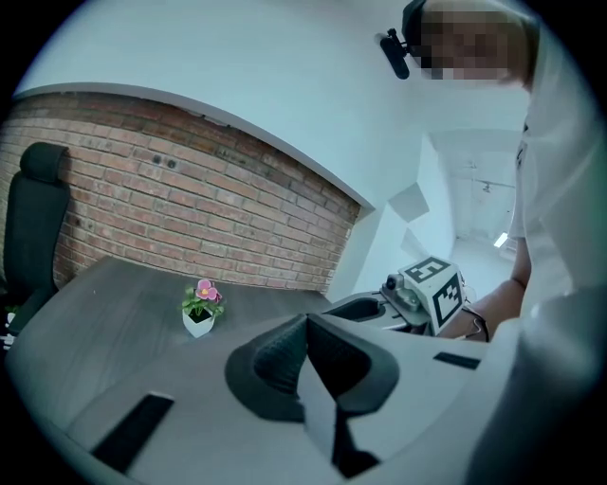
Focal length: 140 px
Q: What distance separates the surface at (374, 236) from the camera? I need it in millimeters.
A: 836 millimeters
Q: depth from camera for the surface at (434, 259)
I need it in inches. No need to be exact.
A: 7 inches
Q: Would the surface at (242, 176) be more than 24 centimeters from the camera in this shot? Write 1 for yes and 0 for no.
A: 1
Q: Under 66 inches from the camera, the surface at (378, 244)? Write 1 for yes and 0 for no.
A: 1
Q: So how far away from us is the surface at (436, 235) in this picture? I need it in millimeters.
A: 1821 millimeters
